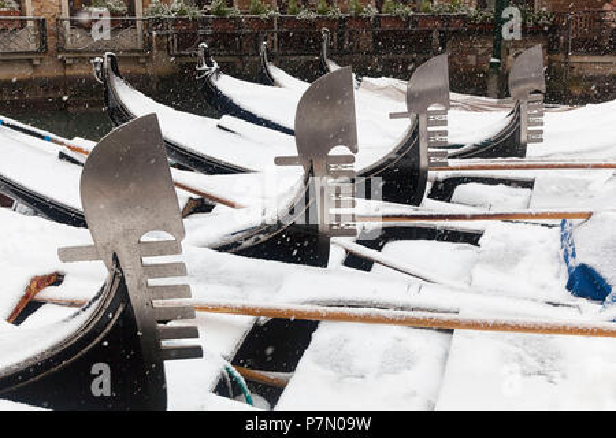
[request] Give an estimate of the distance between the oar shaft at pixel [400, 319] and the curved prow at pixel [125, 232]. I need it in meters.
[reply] ~0.99 m
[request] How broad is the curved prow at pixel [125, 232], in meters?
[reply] 0.37 m wide.
